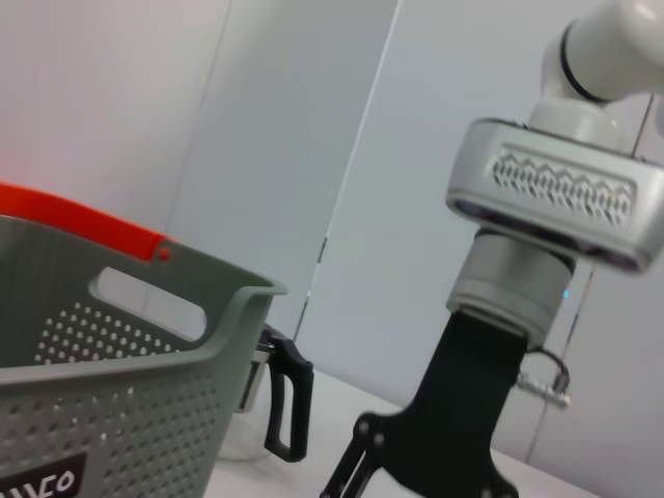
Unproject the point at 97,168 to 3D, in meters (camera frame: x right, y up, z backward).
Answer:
(-0.205, 0.076, -0.571)

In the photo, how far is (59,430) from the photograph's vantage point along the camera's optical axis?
0.263 m

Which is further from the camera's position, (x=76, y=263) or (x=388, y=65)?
(x=388, y=65)

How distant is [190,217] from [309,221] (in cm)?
28.4

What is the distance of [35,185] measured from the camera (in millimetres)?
520

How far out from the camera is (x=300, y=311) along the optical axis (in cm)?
102.8

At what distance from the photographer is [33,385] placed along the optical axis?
0.794 ft

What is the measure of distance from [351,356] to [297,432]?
16.93 inches

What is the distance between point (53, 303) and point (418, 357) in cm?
59.6

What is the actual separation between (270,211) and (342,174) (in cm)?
20.0

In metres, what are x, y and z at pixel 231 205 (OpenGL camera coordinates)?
(-0.114, 0.058, -0.769)

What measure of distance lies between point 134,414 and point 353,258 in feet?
2.356

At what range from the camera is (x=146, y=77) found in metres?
0.587

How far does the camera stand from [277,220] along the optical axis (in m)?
0.875

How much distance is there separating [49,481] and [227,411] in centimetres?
13.3

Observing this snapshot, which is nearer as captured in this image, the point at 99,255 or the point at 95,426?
the point at 95,426

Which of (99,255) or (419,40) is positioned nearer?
(99,255)

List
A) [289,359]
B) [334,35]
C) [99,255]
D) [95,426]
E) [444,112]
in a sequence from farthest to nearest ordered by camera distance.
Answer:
[444,112]
[334,35]
[289,359]
[99,255]
[95,426]

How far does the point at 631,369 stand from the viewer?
2.816 ft

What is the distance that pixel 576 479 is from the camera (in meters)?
0.874

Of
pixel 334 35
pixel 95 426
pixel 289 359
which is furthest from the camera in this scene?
pixel 334 35

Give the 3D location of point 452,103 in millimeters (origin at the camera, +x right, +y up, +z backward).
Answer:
(193, 228, -960)

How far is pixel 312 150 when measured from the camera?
2.952 ft
